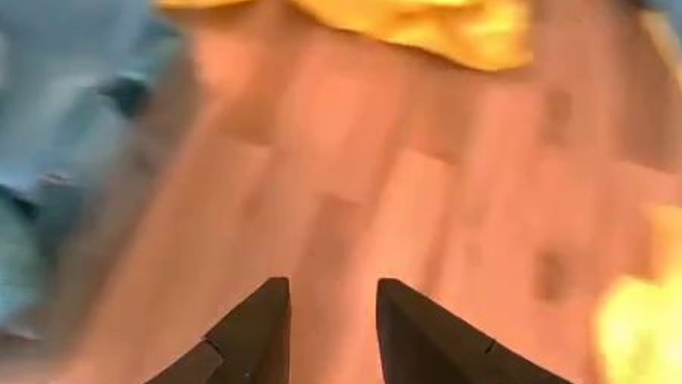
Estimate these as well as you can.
Q: Quick one: depth of the point at (663, 369), in millimetres?
A: 273
Q: Quick one: depth of the point at (267, 242), in millimetres?
A: 300
Q: Quick one: depth of the point at (431, 114), in millimetres?
A: 352
Q: Quick one: depth of the point at (406, 3), in millimetres?
A: 356
Q: Quick one: depth of the point at (164, 298), in millimetres?
A: 278
Q: Quick one: depth of the point at (535, 266), in millimetres?
A: 311
Q: Say the depth of the point at (372, 5). Report lengths in millimetres.
A: 362
